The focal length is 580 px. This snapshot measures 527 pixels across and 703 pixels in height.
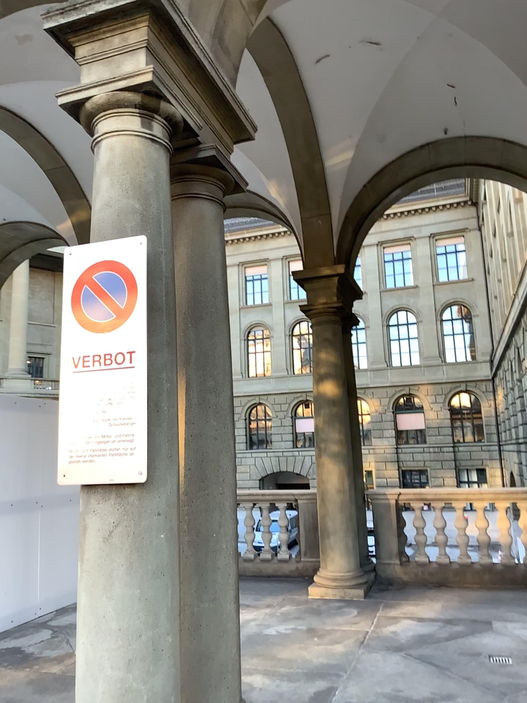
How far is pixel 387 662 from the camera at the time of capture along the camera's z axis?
13.3 ft

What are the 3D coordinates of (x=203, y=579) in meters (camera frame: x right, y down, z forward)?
(-0.30, 1.17, 2.91)

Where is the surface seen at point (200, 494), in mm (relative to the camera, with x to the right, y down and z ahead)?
(-313, 760, 2955)

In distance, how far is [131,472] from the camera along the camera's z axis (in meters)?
2.30

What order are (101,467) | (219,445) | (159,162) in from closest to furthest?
(101,467) → (159,162) → (219,445)

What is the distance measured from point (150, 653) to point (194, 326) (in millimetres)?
1543

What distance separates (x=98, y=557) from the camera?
228 centimetres

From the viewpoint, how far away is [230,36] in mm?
3568

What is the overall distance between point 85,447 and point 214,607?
1154 mm

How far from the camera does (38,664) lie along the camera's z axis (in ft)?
13.7

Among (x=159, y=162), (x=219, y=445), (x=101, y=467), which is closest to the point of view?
(x=101, y=467)

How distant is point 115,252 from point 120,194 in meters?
0.29

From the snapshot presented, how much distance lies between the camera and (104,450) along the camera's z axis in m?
2.32

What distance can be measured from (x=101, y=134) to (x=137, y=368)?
3.67 feet

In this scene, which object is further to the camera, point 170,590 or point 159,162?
point 159,162

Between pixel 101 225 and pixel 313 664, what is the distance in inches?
131

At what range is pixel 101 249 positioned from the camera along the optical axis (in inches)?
98.8

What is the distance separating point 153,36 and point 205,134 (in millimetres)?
530

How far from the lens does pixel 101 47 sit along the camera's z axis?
271cm

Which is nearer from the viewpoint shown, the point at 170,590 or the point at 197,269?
the point at 170,590

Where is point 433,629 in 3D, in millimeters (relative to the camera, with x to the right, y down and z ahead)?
(1335, 2219, 4551)

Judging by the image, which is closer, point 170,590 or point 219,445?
point 170,590

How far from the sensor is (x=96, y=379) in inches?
93.0
